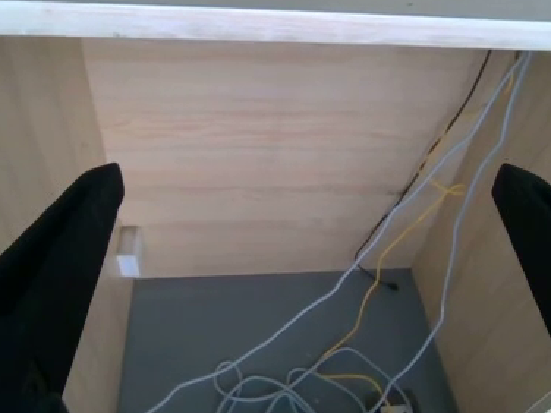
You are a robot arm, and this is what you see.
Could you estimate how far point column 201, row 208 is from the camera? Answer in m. The distance between the lens and point column 201, row 208 is 1.064 meters.
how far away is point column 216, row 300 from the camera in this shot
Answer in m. The z-distance from the camera to point column 216, row 300 is 1.208 meters.
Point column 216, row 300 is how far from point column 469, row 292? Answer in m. Straight-line distance, point column 469, row 292 to point column 216, row 300: 0.584 meters.
